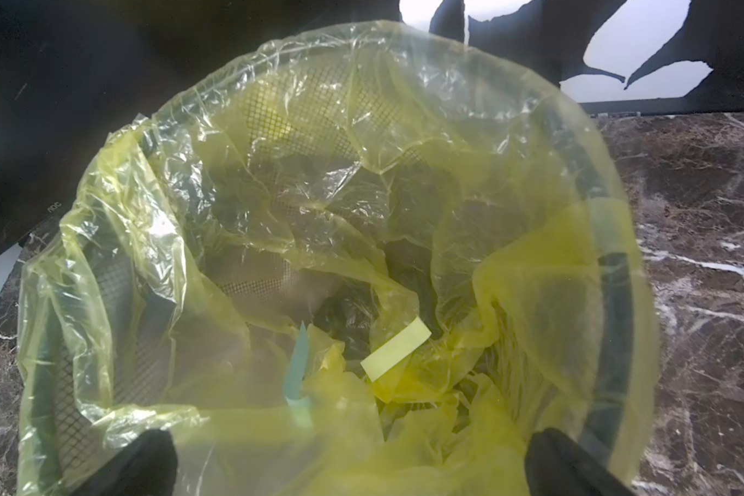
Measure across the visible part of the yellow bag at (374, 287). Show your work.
Physical size ≈ 24.4 cm
Edge pixels: (22, 286), (648, 289)
Apparent size = √((648 - 22)² + (289 - 286)²) = 626 px
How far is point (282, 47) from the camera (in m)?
0.19
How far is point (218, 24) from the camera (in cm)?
28.4
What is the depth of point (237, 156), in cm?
22.3
